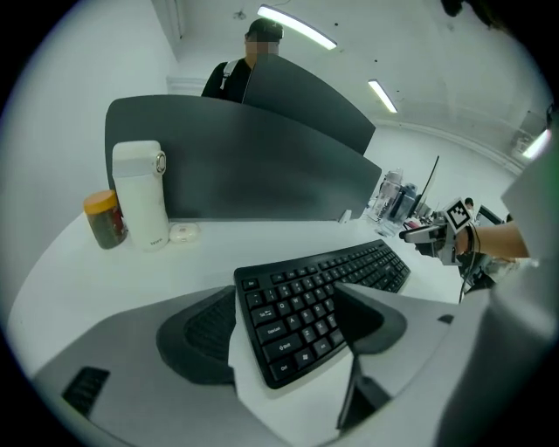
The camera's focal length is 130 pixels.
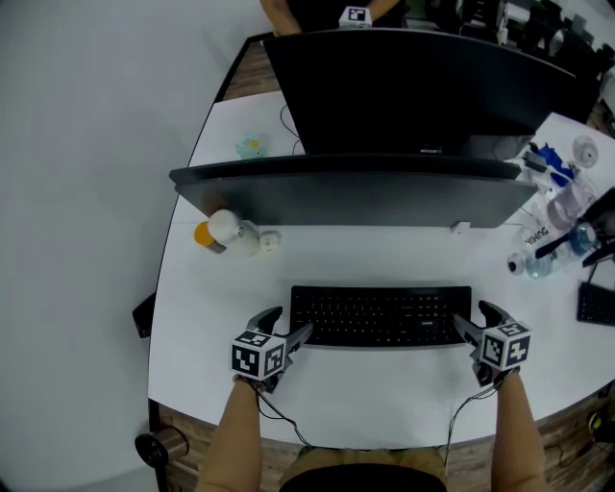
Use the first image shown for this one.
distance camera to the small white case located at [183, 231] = 8.3 inches.
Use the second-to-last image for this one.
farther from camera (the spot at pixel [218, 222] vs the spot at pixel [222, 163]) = The spot at pixel [218, 222].
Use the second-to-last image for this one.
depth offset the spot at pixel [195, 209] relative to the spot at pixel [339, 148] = -2.4 inches.
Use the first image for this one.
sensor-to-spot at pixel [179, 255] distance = 7.5 inches.
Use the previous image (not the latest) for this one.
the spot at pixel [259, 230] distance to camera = 12.7 inches.
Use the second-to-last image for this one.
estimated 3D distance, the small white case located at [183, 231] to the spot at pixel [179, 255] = 1.8 inches.
